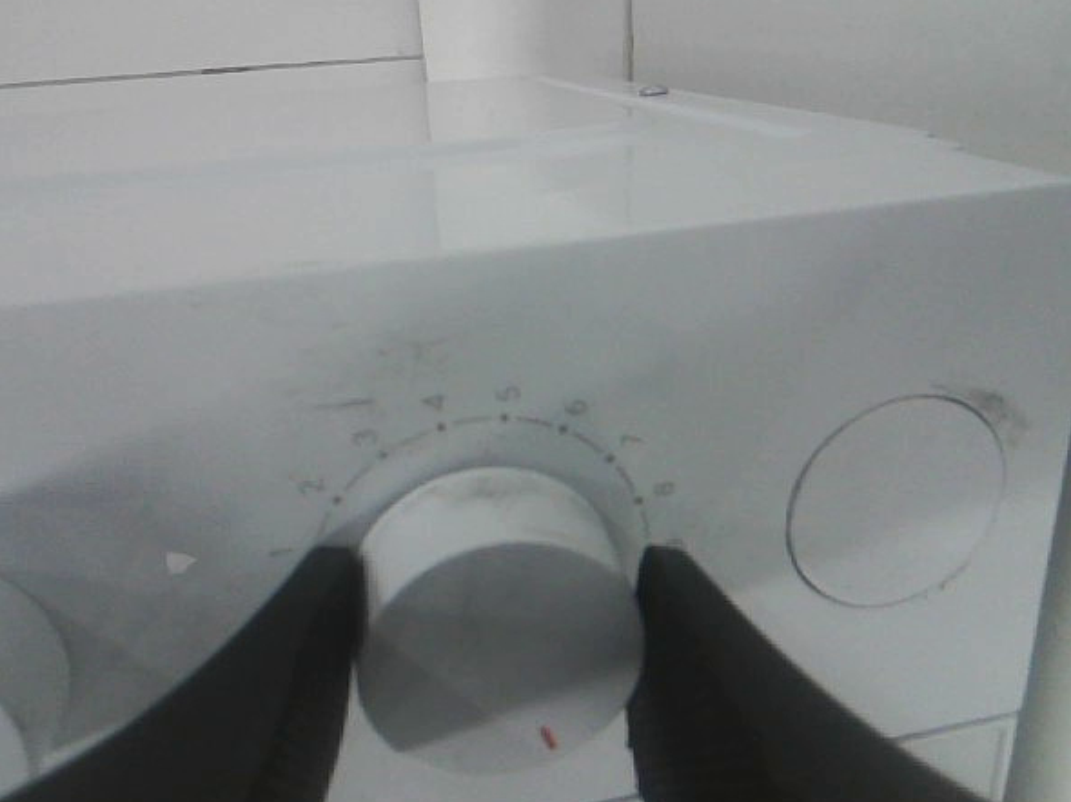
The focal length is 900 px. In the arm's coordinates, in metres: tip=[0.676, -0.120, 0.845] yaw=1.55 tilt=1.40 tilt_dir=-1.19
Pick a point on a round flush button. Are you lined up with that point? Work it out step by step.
Round flush button: at (895, 499)
Where the gripper would land if it went straight down: (771, 578)
Error right in the picture ≈ -0.005 m, after correcting for the viewing angle (in raw pixels, the point is right of the landing spot)
Error up in the picture ≈ 0.006 m
Picture right, in the arm's axes = (cos(yaw), sin(yaw)) = (cos(1.55), sin(1.55)) = (0.021, 1.000)
Picture up, in the arm's axes = (-sin(yaw), cos(yaw)) = (-1.000, 0.021)
Move = error right · picture right + error up · picture up = -0.005 · (0.021, 1.000) + 0.006 · (-1.000, 0.021) = (-0.006, -0.005) m
Target = tip + move = (0.676, -0.120) + (-0.006, -0.005) = (0.670, -0.125) m
Length of the move = √((-0.006)² + (-0.005)²) = 0.008 m
Lined up (within 0.02 m)? 0.008 < 0.02, so yes
